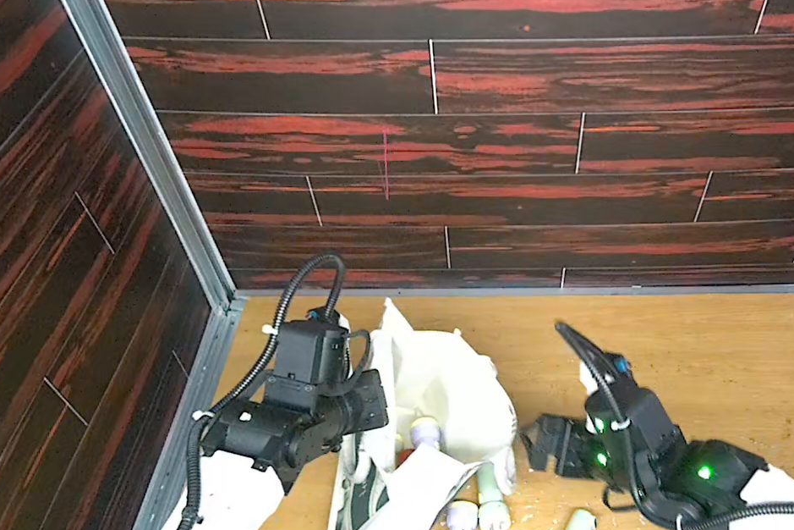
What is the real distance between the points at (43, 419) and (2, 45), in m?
0.446
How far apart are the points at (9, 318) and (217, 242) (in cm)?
48.4
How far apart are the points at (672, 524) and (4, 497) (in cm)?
74.6
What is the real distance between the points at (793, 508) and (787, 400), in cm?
61.4
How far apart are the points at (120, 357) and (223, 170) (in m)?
0.338
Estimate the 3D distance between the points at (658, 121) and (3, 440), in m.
0.965
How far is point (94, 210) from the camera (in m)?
0.862
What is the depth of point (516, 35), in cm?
84.7
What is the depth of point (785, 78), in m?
0.913
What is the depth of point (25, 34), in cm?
74.7
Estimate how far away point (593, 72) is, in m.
0.896
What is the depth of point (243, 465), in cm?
50.0
